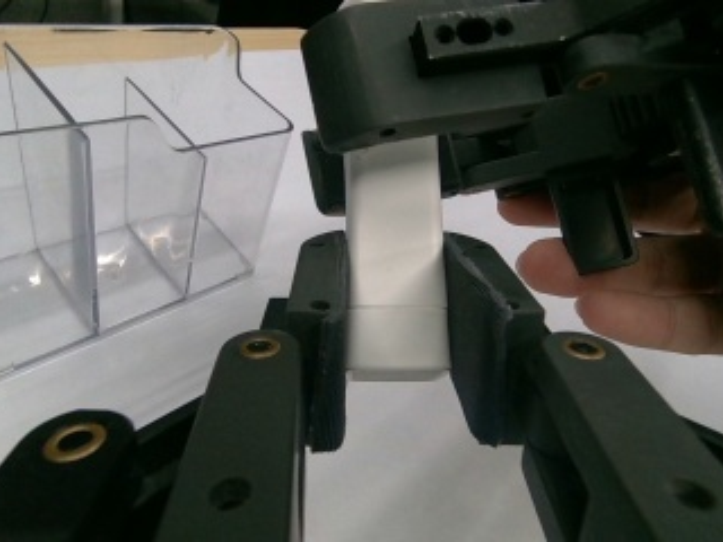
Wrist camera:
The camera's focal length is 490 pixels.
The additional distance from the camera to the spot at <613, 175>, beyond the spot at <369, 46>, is 5.3 cm.
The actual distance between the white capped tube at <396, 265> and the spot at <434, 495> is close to 14.8 cm.
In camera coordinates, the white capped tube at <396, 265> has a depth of 8.8 cm.
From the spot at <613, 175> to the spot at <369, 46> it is 8.8 cm.
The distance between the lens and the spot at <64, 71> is 18.1 cm.
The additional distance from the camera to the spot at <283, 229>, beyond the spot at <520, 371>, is 22.0 cm.
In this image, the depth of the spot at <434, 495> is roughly 20.0 cm.
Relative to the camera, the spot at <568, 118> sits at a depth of 13.4 cm.
